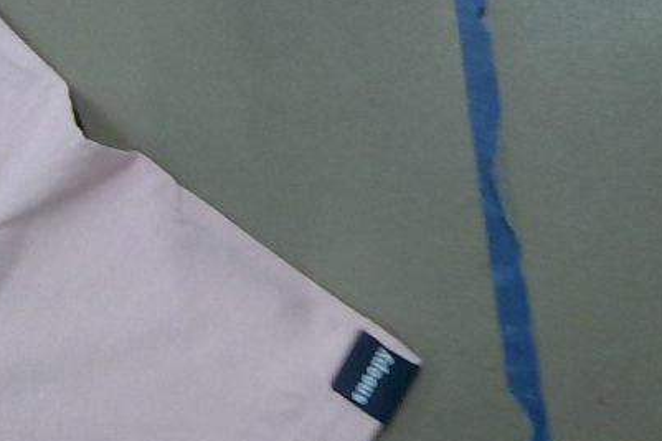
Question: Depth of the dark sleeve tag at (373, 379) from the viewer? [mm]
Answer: 230 millimetres

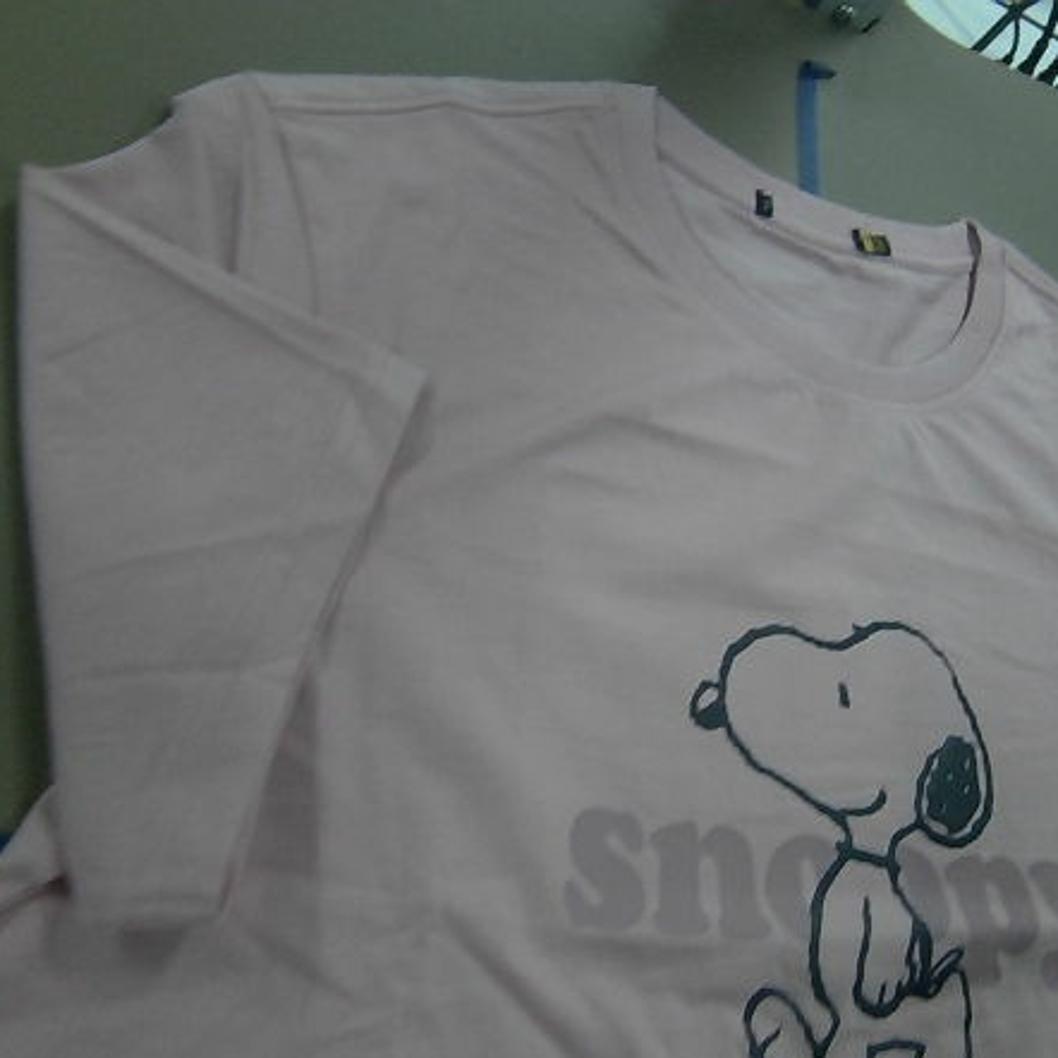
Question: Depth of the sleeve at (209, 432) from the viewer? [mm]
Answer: 308 millimetres

